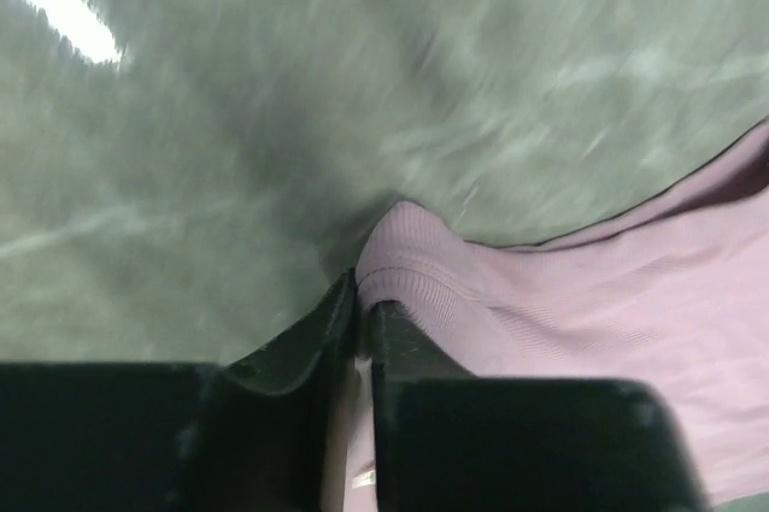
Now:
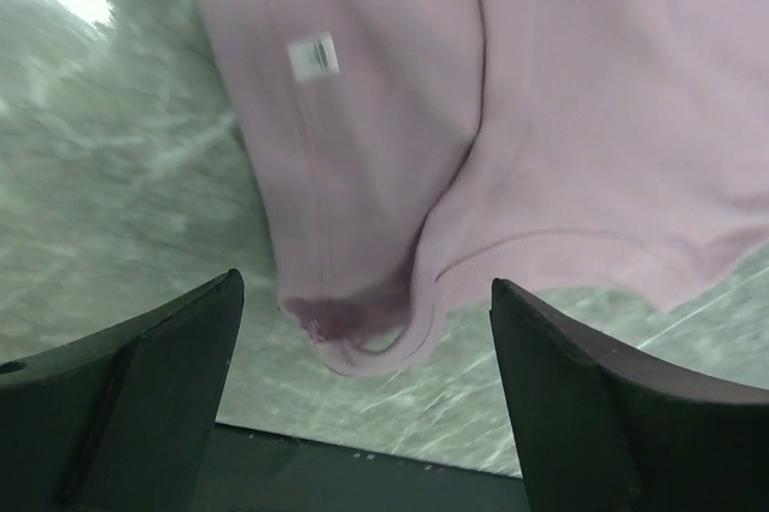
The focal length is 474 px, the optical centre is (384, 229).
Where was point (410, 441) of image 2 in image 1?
out of view
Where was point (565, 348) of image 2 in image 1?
on the gripper
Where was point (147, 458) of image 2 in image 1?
on the gripper
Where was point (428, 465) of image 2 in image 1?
out of view
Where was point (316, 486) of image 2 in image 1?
out of view
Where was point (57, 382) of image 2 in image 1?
on the gripper
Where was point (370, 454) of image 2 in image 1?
out of view
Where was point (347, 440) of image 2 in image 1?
out of view
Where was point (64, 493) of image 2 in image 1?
on the gripper
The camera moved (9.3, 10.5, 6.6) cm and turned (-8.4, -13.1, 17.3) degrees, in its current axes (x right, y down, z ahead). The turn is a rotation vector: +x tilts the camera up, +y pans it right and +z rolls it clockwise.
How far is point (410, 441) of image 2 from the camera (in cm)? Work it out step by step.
In image 1: out of view, so can't triangulate
Depth ≈ 30.8 cm
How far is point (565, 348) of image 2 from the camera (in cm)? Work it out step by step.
In image 1: it moves with the camera, so can't triangulate
Depth ≈ 8.9 cm
